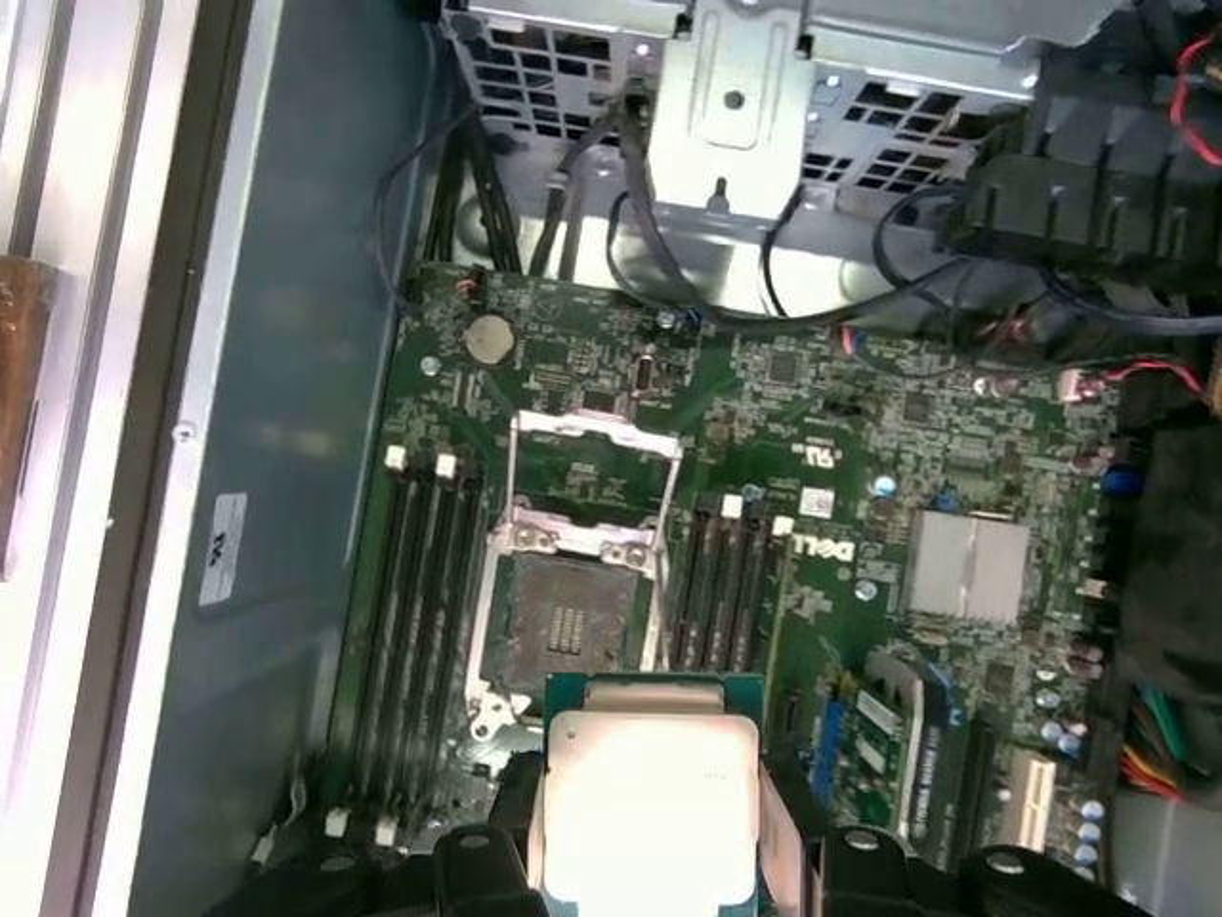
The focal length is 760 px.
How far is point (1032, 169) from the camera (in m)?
0.244
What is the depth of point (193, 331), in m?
0.167
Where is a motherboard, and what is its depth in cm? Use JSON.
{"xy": [617, 486], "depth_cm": 31.8}
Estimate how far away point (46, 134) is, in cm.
34.2
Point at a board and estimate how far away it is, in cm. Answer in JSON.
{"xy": [795, 430], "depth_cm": 31.8}
